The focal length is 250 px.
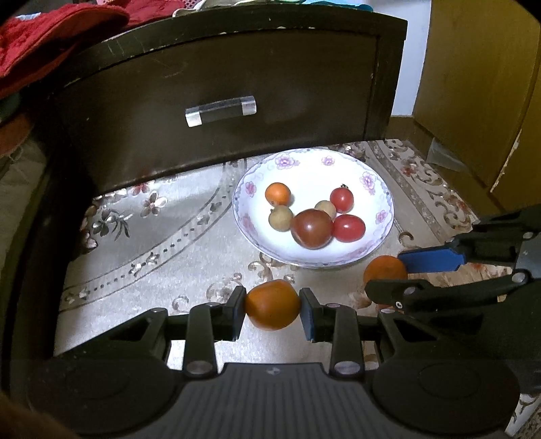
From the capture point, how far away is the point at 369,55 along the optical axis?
0.266 metres

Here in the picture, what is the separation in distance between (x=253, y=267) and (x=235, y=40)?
26.4 centimetres

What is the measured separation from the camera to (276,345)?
21.0 cm

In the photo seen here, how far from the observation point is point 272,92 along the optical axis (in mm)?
294

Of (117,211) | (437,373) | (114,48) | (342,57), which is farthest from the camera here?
(117,211)

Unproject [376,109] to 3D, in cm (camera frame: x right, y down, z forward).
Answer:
(16.6, -19.8, 34.0)

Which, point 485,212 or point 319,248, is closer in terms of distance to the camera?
point 319,248

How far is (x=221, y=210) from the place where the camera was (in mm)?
311

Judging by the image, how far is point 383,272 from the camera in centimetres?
16.6

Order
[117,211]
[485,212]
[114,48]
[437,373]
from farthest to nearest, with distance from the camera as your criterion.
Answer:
[485,212] > [117,211] > [114,48] > [437,373]

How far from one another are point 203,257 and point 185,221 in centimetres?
6.2

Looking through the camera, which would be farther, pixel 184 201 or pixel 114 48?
pixel 184 201

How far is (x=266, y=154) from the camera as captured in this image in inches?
14.17

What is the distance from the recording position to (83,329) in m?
0.209

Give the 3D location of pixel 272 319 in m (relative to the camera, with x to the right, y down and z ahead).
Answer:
(0.000, 0.046, 0.130)

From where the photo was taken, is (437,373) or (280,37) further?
(280,37)

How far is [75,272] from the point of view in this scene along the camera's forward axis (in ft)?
0.842

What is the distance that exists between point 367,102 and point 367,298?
0.291 meters

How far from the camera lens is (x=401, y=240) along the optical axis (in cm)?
26.7

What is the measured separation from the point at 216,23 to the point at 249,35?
1.66 inches

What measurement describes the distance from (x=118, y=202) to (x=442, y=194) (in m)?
0.483

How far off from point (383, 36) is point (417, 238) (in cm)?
27.9

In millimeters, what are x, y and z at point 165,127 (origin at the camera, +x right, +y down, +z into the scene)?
(-143, -142, 293)
